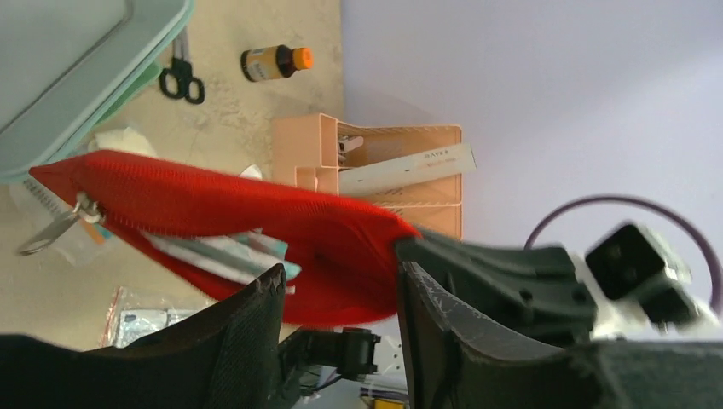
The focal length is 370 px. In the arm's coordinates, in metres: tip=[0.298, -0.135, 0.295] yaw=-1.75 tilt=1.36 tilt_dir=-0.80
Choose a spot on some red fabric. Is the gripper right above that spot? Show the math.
Red fabric: pixel (357, 230)
Spot straight below the gripper: (237, 265)
Offset right in the image ≈ 0.030 m
Offset up in the image ≈ 0.017 m
Image right, in the arm's axes = (cos(yaw), sin(yaw)) = (cos(-1.75), sin(-1.75)) = (-0.178, -0.984)
Image up, in the arm's axes = (-sin(yaw), cos(yaw)) = (0.984, -0.178)
Move = offset right * image right + offset up * image up = 0.030 * (-0.178, -0.984) + 0.017 * (0.984, -0.178) = (0.011, -0.033) m
Goal = tip + move = (0.298, -0.135) + (0.011, -0.033) = (0.309, -0.168) m
Length of the move = sqrt(0.011^2 + (-0.033)^2) = 0.035 m
Lined up (within 0.02 m)? 0.035 >= 0.02, so no
